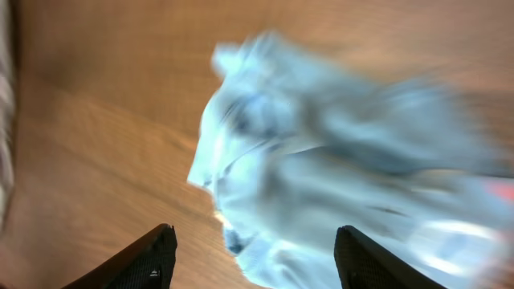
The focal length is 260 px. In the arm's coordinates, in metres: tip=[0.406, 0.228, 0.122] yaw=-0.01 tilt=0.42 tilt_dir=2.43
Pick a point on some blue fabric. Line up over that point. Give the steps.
Blue fabric: pixel (332, 151)
Where the gripper would land: (305, 162)
Gap right in the image ~ 0.021 m
Gap up in the image ~ 0.010 m
Image right, in the arm's axes = (cos(yaw), sin(yaw)) = (cos(-0.01), sin(-0.01)) = (1.000, -0.010)
Image up, in the arm's axes = (-sin(yaw), cos(yaw)) = (0.010, 1.000)
Move = gap right * image right + gap up * image up = 0.021 * (1.000, -0.010) + 0.010 * (0.010, 1.000) = (0.021, 0.010) m
New position = tip + move = (0.406, 0.228) + (0.021, 0.010) = (0.427, 0.238) m
Length of the move = sqrt(0.021**2 + 0.010**2) = 0.023 m
Lined up before moving (within 0.02 m)? 0.023 >= 0.02, so no
